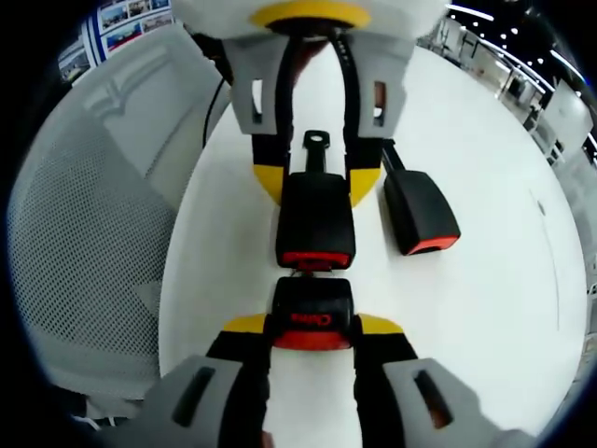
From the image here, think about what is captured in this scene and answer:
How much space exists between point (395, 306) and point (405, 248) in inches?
1.70

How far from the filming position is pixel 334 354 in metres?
0.112

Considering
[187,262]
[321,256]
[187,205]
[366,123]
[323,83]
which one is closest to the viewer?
[366,123]

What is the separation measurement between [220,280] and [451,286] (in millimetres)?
186

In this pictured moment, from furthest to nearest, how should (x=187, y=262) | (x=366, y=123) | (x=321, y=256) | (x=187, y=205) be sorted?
(x=187, y=205) → (x=187, y=262) → (x=321, y=256) → (x=366, y=123)

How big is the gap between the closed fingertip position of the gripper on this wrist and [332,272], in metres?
0.037

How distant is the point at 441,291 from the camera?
0.126m

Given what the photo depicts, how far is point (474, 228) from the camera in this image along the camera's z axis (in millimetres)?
151

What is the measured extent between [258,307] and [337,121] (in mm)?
220

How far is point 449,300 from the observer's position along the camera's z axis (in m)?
0.123

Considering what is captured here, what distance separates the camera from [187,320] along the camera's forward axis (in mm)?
119

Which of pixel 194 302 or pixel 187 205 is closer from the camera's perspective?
pixel 194 302

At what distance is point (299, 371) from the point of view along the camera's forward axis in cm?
10.6

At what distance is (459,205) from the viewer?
16.3 cm

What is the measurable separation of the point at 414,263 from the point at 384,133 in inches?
3.98

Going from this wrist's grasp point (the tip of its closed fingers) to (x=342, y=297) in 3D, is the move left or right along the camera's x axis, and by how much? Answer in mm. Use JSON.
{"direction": "right", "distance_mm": 18}

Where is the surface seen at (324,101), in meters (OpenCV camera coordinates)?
(0.027, -0.185, 0.242)

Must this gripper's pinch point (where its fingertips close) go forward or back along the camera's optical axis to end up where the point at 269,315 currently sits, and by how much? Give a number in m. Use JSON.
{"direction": "back", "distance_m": 0.020}

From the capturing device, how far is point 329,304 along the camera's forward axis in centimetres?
10.9

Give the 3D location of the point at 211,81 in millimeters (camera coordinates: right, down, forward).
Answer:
(-182, -287, 271)

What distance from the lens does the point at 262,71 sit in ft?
0.234

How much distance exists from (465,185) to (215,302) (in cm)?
28.4

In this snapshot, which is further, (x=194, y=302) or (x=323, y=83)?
(x=323, y=83)

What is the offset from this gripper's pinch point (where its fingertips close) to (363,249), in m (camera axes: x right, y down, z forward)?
(0.040, -0.046, 0.019)

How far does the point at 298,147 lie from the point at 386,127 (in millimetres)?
117

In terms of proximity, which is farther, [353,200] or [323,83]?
[323,83]

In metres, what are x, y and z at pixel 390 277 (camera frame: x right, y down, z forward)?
(0.063, 0.036, 0.134)
